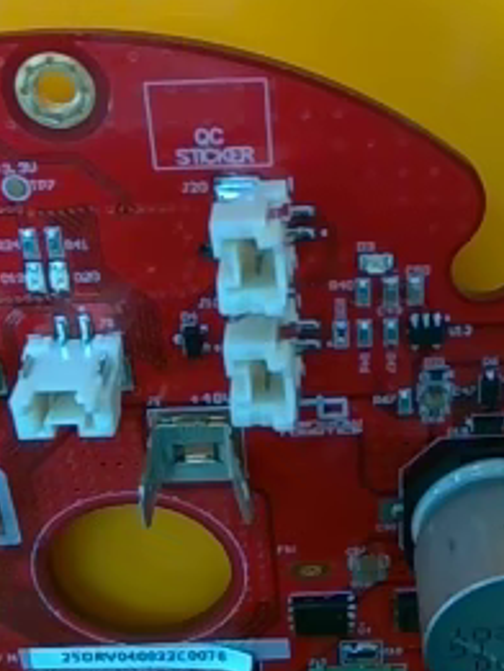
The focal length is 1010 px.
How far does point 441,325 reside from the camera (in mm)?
87

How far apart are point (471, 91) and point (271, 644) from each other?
0.191 feet

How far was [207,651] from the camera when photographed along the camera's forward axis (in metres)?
0.105

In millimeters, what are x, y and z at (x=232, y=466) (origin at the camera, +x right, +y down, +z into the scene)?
(-2, 12, 93)

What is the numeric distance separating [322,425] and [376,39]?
0.115ft

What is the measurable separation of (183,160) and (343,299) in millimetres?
18

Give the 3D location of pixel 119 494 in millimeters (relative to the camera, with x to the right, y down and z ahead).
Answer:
(-12, 15, 97)

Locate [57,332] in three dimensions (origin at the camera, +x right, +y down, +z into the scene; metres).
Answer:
(-0.016, 0.000, 0.089)

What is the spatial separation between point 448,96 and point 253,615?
0.054 m

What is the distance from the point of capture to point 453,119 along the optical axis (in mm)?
91

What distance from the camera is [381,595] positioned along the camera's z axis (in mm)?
101

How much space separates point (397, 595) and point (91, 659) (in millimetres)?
31

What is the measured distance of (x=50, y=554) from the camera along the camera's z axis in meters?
0.102

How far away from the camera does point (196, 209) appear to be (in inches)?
3.28

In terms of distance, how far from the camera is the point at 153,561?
10.6 centimetres

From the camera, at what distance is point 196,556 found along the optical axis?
10.5cm

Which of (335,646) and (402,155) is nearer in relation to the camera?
(402,155)

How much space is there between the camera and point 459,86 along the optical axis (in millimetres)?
89

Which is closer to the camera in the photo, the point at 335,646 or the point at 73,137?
the point at 73,137

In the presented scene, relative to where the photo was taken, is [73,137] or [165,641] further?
[165,641]

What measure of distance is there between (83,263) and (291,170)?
0.019 metres
